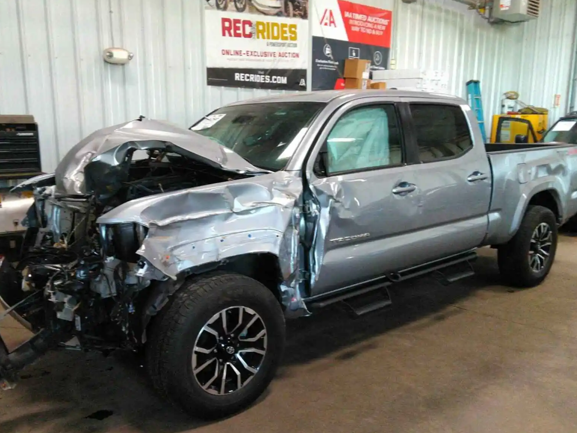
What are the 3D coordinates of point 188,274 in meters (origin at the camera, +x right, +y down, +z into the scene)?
(-0.51, 0.30, 2.51)

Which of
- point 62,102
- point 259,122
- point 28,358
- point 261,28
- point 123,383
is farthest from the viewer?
point 261,28

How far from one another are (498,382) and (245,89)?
5.38 m

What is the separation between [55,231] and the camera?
296cm

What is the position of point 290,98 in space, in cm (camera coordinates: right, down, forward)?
(1, -84, 357)

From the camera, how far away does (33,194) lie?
3114 millimetres

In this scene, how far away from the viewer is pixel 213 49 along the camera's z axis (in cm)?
674

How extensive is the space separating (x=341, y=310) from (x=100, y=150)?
7.98 feet

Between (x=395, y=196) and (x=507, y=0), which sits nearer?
(x=395, y=196)

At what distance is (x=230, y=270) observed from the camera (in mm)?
2774

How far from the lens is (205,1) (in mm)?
6575

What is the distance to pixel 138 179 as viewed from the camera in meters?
3.14

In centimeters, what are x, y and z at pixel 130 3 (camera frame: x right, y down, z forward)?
(-191, -258, 593)

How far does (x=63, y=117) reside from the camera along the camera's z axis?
5.61m

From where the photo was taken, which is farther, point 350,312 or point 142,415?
point 350,312

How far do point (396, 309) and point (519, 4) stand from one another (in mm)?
9814

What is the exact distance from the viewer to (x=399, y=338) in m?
3.66

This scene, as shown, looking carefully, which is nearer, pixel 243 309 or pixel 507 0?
pixel 243 309

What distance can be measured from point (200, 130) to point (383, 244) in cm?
160

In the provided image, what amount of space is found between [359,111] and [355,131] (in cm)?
15

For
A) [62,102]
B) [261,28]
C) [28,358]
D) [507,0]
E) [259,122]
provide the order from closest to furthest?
1. [28,358]
2. [259,122]
3. [62,102]
4. [261,28]
5. [507,0]

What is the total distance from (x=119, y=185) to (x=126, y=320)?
0.71 m

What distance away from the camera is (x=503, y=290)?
4.77 m
